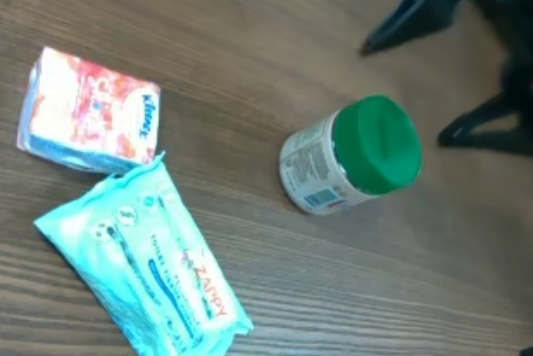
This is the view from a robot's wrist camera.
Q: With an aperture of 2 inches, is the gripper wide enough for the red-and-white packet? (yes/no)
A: no
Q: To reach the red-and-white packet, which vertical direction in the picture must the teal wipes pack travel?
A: up
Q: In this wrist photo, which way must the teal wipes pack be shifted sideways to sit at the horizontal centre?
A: right
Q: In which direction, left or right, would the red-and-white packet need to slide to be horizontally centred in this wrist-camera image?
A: right
